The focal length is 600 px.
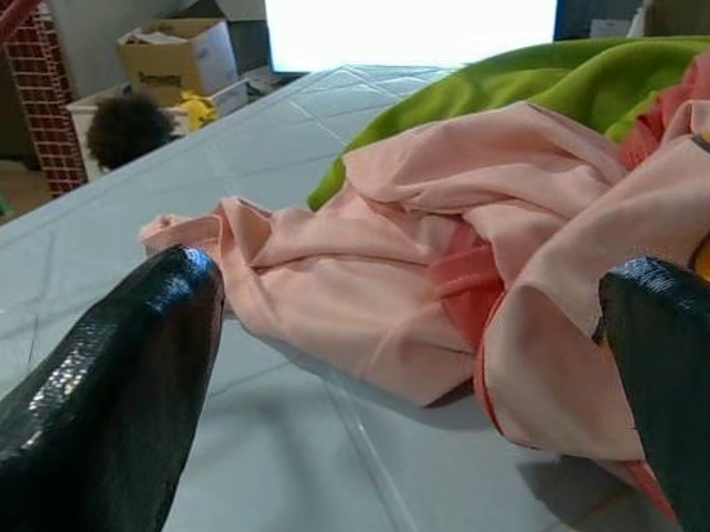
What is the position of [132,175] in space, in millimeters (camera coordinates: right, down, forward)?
(-152, -62, 405)

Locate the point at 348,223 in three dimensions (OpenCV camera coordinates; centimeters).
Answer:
(-0.3, -1.8, 25.0)

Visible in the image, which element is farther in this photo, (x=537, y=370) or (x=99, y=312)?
(x=537, y=370)

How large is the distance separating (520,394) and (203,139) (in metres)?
0.38

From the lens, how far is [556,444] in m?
0.16

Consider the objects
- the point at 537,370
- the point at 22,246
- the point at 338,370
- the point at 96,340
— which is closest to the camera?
the point at 96,340

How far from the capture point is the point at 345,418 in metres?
0.19

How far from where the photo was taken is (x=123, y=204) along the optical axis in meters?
0.36

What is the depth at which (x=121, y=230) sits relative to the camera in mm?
325

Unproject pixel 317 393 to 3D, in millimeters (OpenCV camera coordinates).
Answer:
(-13, 43, 204)

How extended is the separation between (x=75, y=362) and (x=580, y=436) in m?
0.13

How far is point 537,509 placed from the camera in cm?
16.2

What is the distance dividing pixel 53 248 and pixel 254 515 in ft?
0.69

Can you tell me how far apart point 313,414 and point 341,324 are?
36 mm

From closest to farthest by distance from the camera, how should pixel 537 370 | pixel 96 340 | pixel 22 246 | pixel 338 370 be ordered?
1. pixel 96 340
2. pixel 537 370
3. pixel 338 370
4. pixel 22 246

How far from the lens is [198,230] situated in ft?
0.97

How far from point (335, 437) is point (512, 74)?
23.9 centimetres

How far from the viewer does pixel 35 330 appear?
0.805 ft

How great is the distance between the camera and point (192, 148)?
17.86 inches

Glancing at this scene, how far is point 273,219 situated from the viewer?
0.29 meters

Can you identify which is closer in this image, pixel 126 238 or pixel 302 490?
pixel 302 490

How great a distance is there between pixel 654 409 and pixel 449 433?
0.10 metres

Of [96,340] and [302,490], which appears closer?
[96,340]
